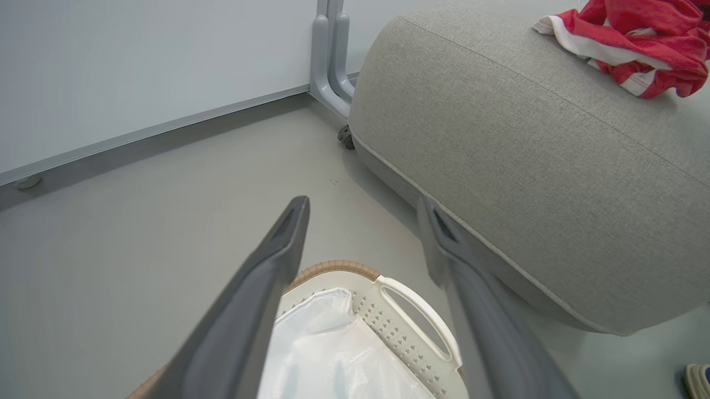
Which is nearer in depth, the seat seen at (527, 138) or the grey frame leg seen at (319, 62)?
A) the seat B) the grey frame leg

A) the seat

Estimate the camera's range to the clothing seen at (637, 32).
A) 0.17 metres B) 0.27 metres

B) 0.27 metres

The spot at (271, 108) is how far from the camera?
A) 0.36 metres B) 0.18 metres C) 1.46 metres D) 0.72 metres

D) 0.72 metres

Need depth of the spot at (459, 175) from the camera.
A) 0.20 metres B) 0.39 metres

B) 0.39 metres

